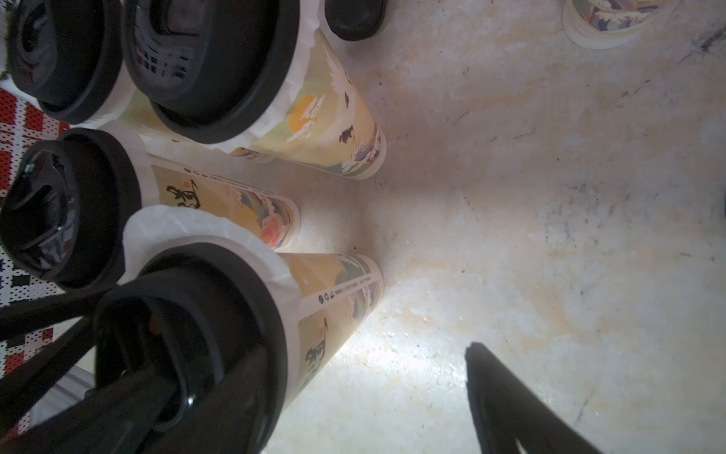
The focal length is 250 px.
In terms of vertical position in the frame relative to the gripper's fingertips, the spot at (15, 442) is further down.
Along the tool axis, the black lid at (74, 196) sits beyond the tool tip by 5.7 cm.
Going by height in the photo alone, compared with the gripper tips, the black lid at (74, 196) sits higher.
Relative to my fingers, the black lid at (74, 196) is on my left.
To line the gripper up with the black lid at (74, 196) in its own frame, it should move 15.0 cm left and 4.2 cm up.
